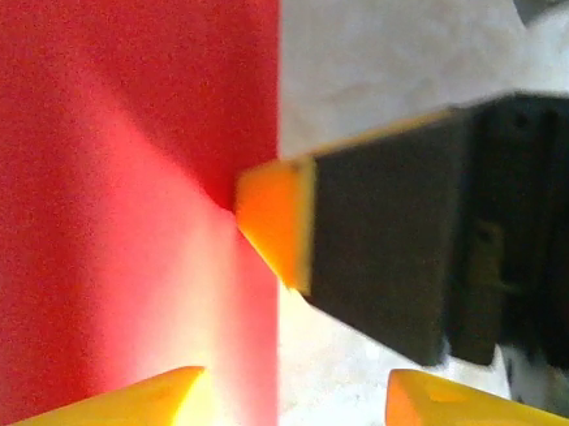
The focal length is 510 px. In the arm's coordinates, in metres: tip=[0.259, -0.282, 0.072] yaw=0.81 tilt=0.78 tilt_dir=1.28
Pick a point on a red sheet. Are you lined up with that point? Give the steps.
Red sheet: at (111, 16)
Spot straight below the gripper: (153, 311)
Gap right in the image ≈ -0.009 m
Gap up in the image ≈ 0.074 m
Image right, in the arm's axes = (cos(yaw), sin(yaw)) = (cos(0.81), sin(0.81)) = (0.689, 0.724)
Image up, in the arm's axes = (-sin(yaw), cos(yaw)) = (-0.724, 0.689)
Move = gap right × image right + gap up × image up = -0.009 × (0.689, 0.724) + 0.074 × (-0.724, 0.689) = (-0.060, 0.044) m
Goal = tip + move = (0.259, -0.282) + (-0.060, 0.044) = (0.199, -0.238) m
Length of the move = √((-0.060)² + 0.044²) = 0.074 m
Lined up (within 0.02 m)? 0.074 ≥ 0.02, so no
